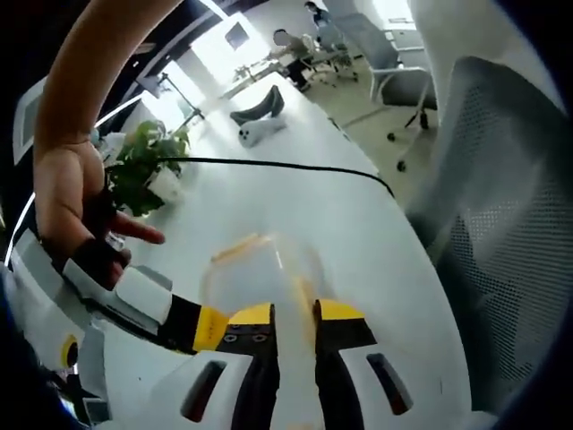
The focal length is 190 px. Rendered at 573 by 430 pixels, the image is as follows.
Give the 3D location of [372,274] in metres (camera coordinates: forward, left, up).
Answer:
(0.171, -0.080, -0.059)

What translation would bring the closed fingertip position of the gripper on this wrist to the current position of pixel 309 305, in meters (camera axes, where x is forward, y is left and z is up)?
(0.057, -0.021, -0.044)

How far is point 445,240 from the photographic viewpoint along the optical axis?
0.144m

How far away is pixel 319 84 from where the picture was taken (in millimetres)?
2671

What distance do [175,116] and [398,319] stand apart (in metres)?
2.166

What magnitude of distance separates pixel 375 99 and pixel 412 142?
1.652 feet

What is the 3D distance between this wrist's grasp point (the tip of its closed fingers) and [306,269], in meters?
0.089

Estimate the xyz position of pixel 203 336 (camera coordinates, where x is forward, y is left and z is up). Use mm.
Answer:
(80, 48, -66)

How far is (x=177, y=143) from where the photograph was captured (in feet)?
1.750

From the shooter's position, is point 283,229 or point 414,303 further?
point 283,229

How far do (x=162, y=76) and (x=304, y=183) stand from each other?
207.2 cm

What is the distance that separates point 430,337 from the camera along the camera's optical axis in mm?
107

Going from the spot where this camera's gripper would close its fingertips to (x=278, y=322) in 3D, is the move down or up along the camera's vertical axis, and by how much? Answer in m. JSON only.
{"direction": "down", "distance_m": 0.069}

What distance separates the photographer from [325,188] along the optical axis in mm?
266

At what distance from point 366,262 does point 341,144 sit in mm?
210

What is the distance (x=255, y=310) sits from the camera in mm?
95

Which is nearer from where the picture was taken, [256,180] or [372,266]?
[372,266]

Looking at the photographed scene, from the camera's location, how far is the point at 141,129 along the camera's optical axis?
0.422 metres

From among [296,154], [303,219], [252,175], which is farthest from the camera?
[252,175]

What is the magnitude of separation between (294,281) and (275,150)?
0.955 ft

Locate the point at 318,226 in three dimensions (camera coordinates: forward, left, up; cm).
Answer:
(23.6, -3.4, -1.4)

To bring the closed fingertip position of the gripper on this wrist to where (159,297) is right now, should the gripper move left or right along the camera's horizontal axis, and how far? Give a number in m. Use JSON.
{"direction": "left", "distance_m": 0.060}

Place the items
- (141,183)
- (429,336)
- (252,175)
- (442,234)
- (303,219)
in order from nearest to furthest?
1. (429,336)
2. (442,234)
3. (303,219)
4. (252,175)
5. (141,183)

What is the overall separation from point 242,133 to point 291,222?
334 millimetres

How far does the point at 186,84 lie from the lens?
365.4cm

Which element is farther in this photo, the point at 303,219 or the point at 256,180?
the point at 256,180

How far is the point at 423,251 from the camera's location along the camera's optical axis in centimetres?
15.5
